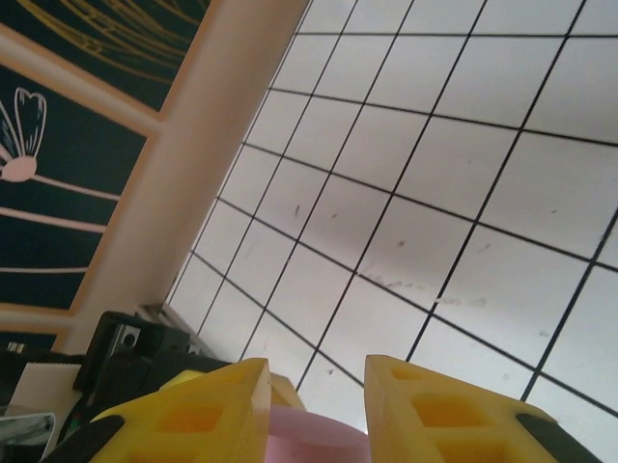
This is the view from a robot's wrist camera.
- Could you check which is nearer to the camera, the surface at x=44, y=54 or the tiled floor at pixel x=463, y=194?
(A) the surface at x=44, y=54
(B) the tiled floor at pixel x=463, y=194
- B
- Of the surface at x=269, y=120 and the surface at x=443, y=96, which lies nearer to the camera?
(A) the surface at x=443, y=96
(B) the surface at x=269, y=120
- A
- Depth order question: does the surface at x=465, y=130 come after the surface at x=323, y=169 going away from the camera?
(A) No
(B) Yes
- A
